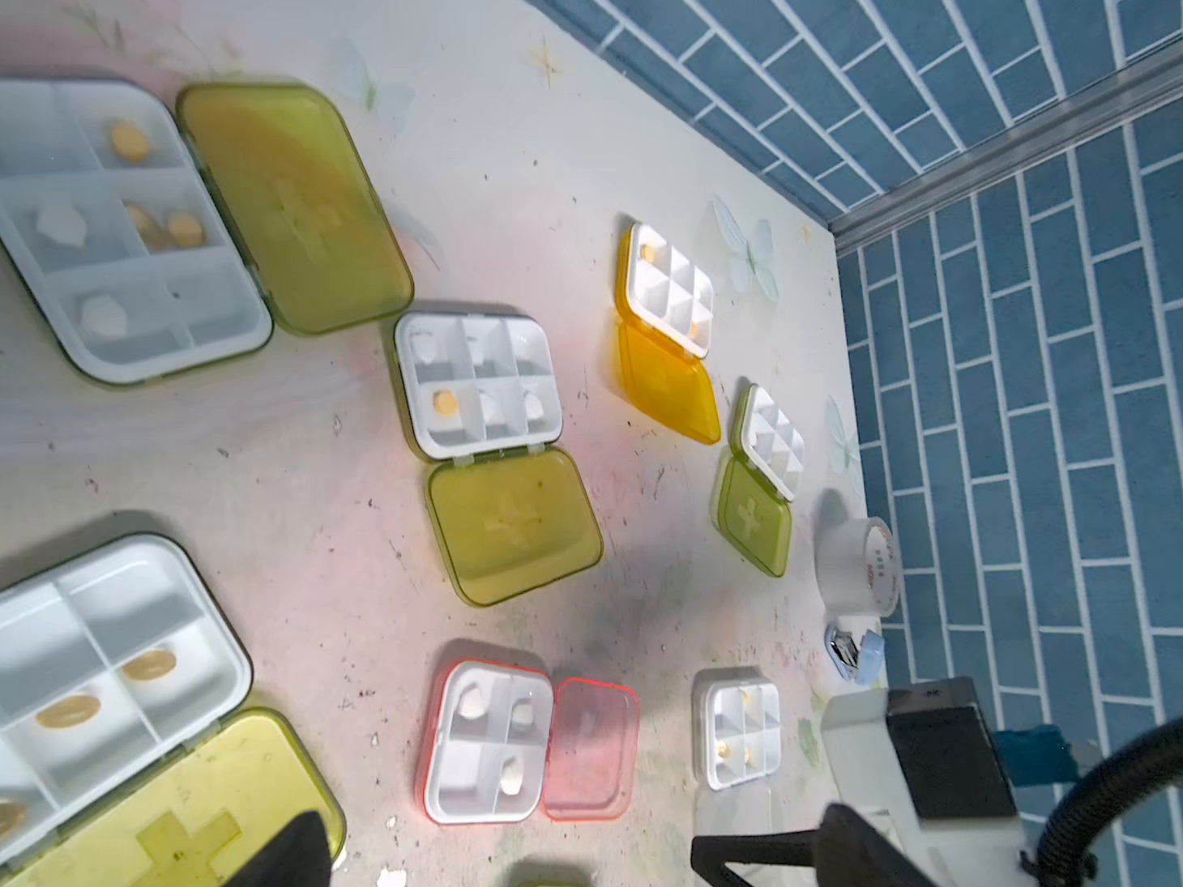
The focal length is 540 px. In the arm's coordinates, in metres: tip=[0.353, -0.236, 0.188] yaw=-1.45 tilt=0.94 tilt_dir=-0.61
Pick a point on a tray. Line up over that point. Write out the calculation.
Tray: at (41, 645)
Going straight down, the gripper lands at: (281, 701)
Gap right in the picture ≈ -0.075 m
Gap up in the picture ≈ 0.024 m
Picture right, in the arm's axes = (cos(yaw), sin(yaw)) = (cos(-1.45), sin(-1.45)) = (0.121, -0.993)
Picture up, in the arm's axes = (-sin(yaw), cos(yaw)) = (0.993, 0.121)
Move = gap right * picture right + gap up * picture up = -0.075 * (0.121, -0.993) + 0.024 * (0.993, 0.121) = (0.015, 0.077) m
Goal = tip + move = (0.353, -0.236) + (0.015, 0.077) = (0.368, -0.159) m
Length of the move = sqrt(0.015^2 + 0.077^2) = 0.078 m
Already lined up (within 0.02 m)? 0.078 >= 0.02, so no
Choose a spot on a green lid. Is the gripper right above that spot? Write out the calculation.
Green lid: at (274, 142)
Going straight down, the gripper lands at: (281, 701)
Gap right in the picture ≈ -0.025 m
Gap up in the picture ≈ 0.226 m
Picture right, in the arm's axes = (cos(yaw), sin(yaw)) = (cos(-1.45), sin(-1.45)) = (0.121, -0.993)
Picture up, in the arm's axes = (-sin(yaw), cos(yaw)) = (0.993, 0.121)
Move = gap right * picture right + gap up * picture up = -0.025 * (0.121, -0.993) + 0.226 * (0.993, 0.121) = (0.221, 0.052) m
Goal = tip + move = (0.353, -0.236) + (0.221, 0.052) = (0.574, -0.184) m
Length of the move = sqrt(0.221^2 + 0.052^2) = 0.227 m
Lined up (within 0.02 m)? 0.227 >= 0.02, so no
